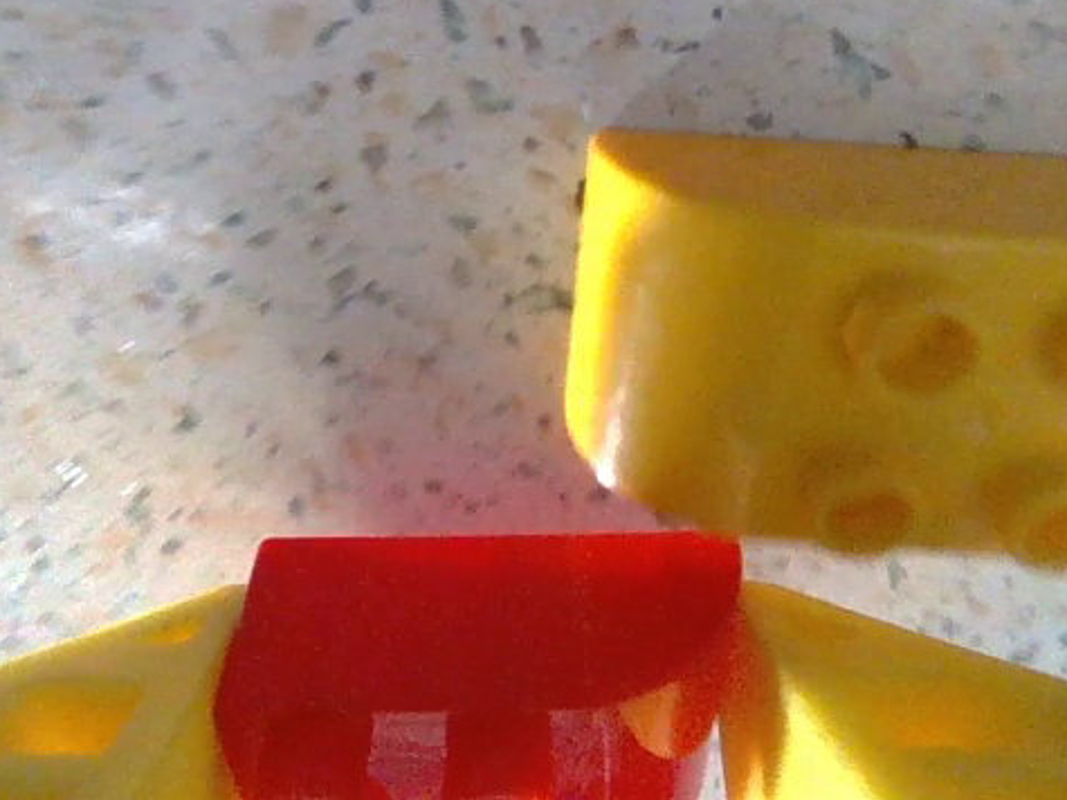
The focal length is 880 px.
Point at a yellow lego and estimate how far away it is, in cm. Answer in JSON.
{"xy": [843, 347], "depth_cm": 6.6}
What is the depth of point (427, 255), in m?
0.088
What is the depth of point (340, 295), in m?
0.091
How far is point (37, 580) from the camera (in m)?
0.117
